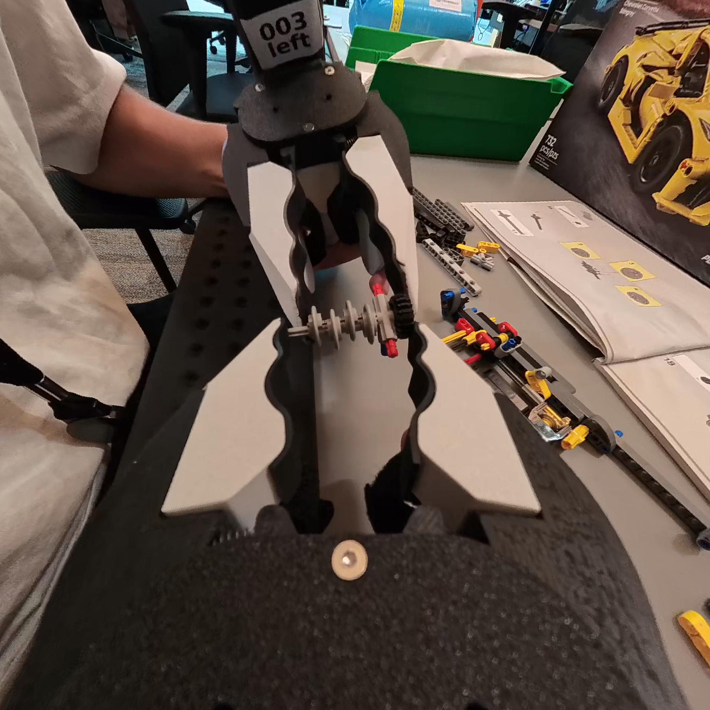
Input: Is it more than 6.6 inches from the camera to the box at (645, 127)? (Y/N)
Output: Y
Input: please estimate depth for the point at (203, 294)
Output: Roughly 8.6 inches.
Input: How do the point at (66, 445) and the point at (649, 268) compare, which is closer to the camera?
Output: It looks like the point at (66, 445) is nearer.
Input: distance the point at (649, 268) and the box at (645, 127)
Output: They're about 7.0 inches apart.
Input: Does the point at (576, 261) or the point at (297, 446) sit farther from the camera?
Output: The point at (576, 261), I'd say.
Input: Does the point at (91, 271) lie beyond 6 inches of the camera? (Y/N)
Output: Y
Input: i need the depth for the point at (88, 281)
Output: The camera is 8.4 inches from the point at (88, 281).
